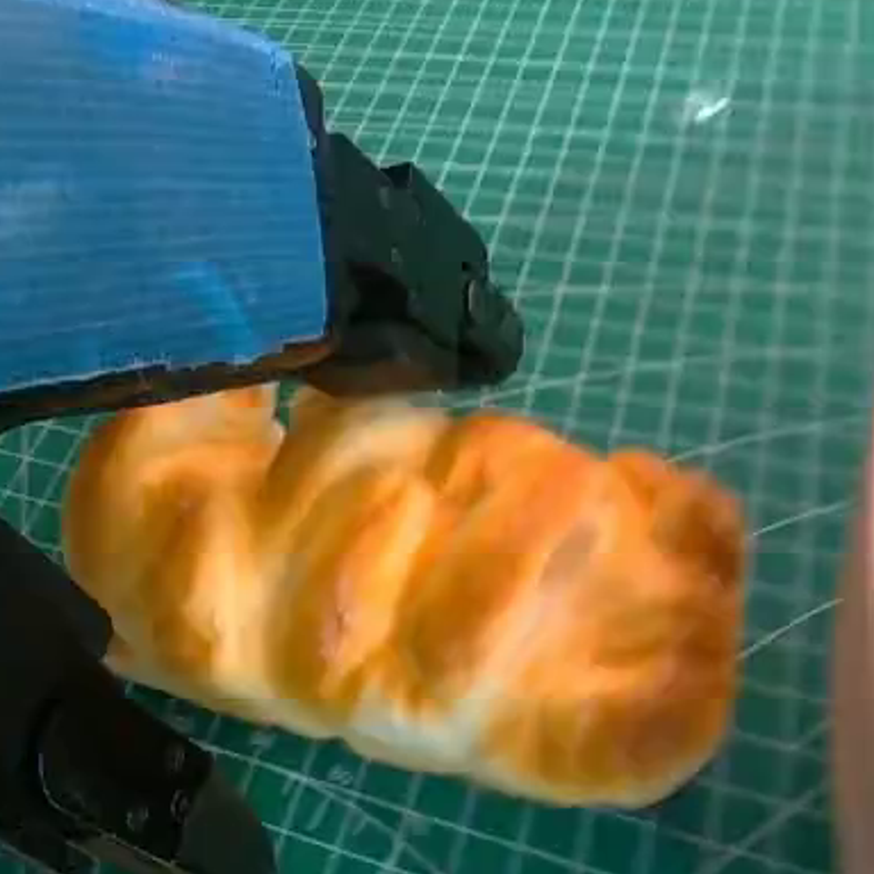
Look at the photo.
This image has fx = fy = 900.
From the image, the width of the round golden bread roll at 483,599 is estimated at 2.3 in.
The overall length of the round golden bread roll at 483,599 works out to 4.3 in.
